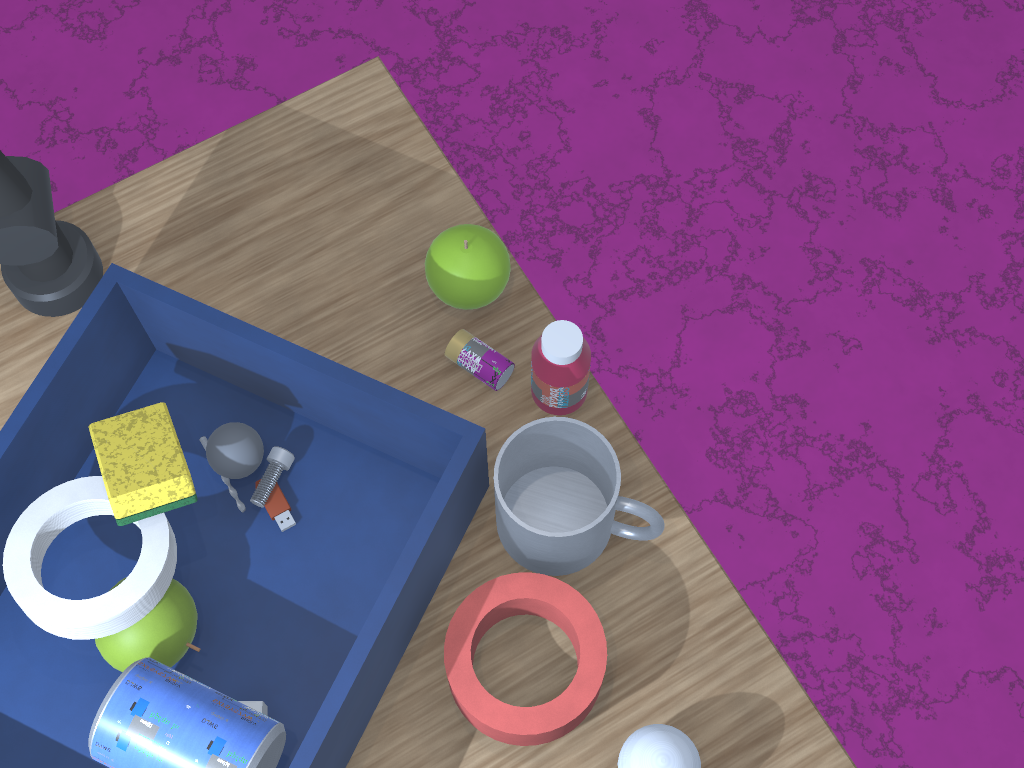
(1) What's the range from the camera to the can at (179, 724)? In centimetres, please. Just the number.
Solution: 89.9
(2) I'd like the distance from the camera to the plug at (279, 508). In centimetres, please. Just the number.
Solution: 105.0
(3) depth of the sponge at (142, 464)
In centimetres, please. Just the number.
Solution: 95.1
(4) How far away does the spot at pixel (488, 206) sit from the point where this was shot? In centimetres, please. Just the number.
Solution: 195.1
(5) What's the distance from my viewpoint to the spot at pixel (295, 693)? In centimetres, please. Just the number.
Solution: 100.3
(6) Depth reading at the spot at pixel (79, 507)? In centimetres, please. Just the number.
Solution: 97.9
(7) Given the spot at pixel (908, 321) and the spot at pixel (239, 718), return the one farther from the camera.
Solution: spot at pixel (908, 321)
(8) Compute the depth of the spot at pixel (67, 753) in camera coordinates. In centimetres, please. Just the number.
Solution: 98.8
